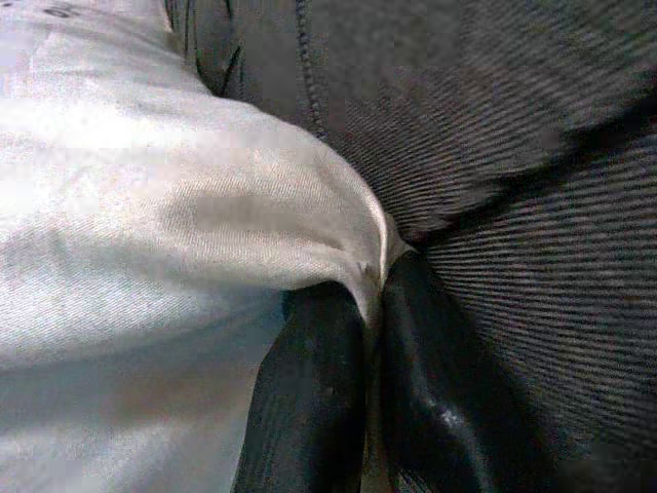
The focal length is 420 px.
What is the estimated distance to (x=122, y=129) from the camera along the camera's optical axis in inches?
3.59

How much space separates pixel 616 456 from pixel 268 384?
53 millimetres

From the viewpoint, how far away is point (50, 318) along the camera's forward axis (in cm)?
7.2

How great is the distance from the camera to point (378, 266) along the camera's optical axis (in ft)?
0.257

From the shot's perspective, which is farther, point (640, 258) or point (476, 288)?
point (476, 288)

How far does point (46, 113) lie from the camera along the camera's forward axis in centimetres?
10.3

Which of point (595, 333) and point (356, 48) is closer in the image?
point (595, 333)

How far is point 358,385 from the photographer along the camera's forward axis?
62 millimetres

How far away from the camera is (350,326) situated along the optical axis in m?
0.067

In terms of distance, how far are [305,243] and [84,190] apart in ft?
0.138

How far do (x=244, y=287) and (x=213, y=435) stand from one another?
38 mm

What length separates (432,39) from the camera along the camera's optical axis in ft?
0.222

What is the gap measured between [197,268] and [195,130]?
0.034m

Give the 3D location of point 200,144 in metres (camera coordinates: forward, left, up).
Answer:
(0.083, 0.025, 0.020)

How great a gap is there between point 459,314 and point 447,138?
3.0 cm

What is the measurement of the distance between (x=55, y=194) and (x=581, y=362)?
0.094 m

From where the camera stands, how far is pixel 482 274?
0.255 feet

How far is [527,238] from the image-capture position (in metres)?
0.069

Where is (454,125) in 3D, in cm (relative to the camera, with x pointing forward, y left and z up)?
(7.1, -2.1, 2.0)

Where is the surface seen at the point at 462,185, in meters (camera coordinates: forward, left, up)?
(0.073, -0.023, 0.010)
